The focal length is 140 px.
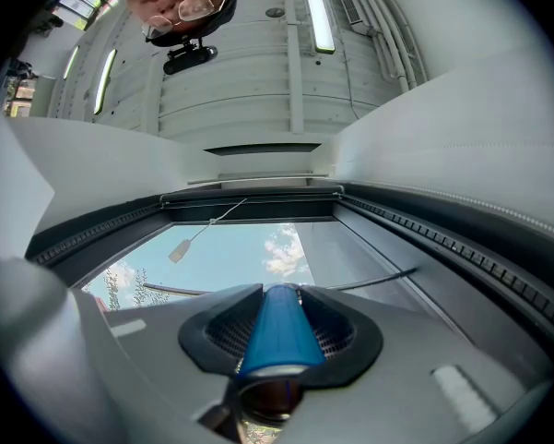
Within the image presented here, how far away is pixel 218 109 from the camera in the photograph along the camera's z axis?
1.190 meters

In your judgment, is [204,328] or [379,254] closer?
[204,328]

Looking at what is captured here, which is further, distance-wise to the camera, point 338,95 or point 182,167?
point 338,95

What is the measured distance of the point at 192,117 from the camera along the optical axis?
1.206m

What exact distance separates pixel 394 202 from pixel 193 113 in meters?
1.931

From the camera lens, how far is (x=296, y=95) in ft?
3.303

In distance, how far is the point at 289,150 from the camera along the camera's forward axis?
119.3 cm

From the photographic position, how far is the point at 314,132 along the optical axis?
1.161 metres

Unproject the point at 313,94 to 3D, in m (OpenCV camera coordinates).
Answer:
(0.384, -1.370, 1.141)

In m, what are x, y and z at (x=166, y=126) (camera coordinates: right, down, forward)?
(-1.346, -1.131, 1.216)

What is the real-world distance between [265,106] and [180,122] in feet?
3.310

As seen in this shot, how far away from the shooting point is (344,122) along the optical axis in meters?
1.230

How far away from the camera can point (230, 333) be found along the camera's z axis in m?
0.070

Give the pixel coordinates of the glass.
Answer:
(240, 247)

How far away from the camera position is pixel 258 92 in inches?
44.76

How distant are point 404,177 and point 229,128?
157.7cm

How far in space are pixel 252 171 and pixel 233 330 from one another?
1.159 metres

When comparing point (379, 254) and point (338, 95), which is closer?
point (379, 254)
